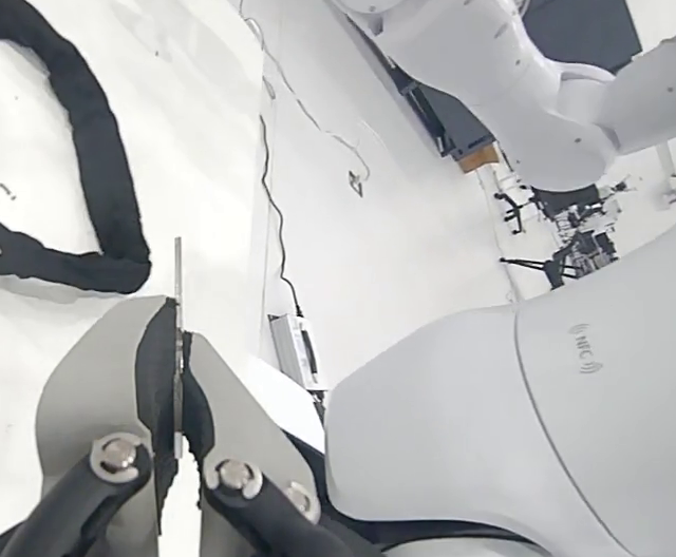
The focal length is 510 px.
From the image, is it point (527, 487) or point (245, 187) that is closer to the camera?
point (527, 487)

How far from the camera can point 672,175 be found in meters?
5.79

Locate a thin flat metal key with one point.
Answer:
(177, 286)

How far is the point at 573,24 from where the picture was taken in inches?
157.24

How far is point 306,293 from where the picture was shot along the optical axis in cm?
193.7

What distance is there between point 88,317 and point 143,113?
0.22 m

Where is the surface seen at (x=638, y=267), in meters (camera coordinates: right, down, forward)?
(0.200, -0.006, 0.408)

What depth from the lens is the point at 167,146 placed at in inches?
16.73

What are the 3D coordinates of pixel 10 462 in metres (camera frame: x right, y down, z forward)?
(-0.147, 0.084, 0.196)

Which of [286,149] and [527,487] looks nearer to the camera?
[527,487]

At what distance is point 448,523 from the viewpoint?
0.42 meters

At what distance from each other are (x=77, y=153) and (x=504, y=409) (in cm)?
34.9

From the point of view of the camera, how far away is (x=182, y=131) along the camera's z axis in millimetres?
456

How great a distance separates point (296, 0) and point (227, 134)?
3385mm

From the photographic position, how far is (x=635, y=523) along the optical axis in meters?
0.36

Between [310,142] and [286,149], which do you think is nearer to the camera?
[286,149]

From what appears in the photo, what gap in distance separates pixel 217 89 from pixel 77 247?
32.3 cm

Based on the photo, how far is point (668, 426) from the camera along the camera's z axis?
0.34m
